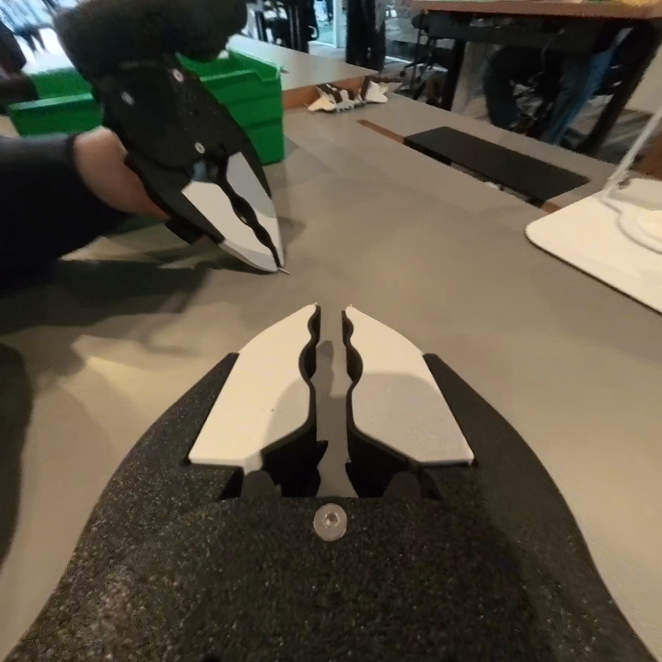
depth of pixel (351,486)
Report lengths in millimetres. It's 148 mm away.
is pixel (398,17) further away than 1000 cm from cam no
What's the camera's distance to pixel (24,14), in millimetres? Roughly 2240 mm from the viewpoint.
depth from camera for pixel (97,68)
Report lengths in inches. Around 6 in.
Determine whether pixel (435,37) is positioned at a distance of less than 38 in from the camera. no
